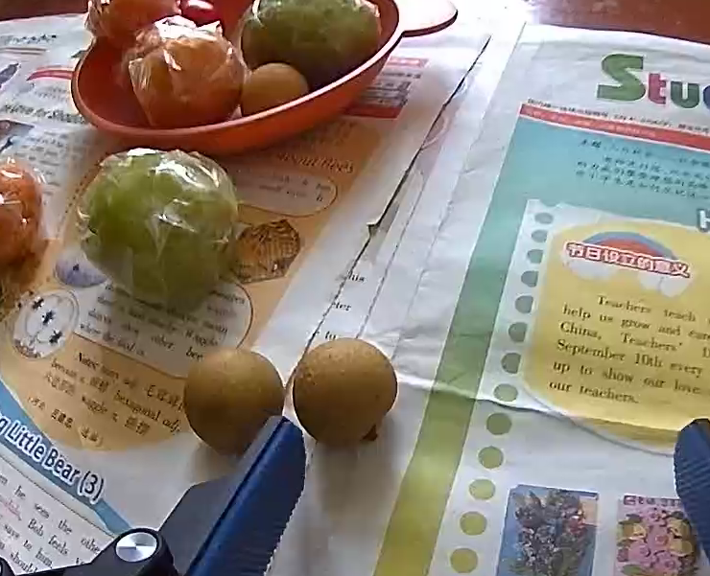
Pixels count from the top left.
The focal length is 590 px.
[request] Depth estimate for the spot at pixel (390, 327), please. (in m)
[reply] 0.154 meters
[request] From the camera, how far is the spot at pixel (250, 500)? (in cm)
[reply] 9.0 centimeters
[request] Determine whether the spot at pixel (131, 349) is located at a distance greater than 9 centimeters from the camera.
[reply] yes
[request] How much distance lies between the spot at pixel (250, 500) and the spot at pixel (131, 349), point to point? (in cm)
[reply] 8.9 centimeters
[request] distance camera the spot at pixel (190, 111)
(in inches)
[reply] 7.6 inches
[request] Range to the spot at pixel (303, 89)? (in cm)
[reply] 20.3 centimeters
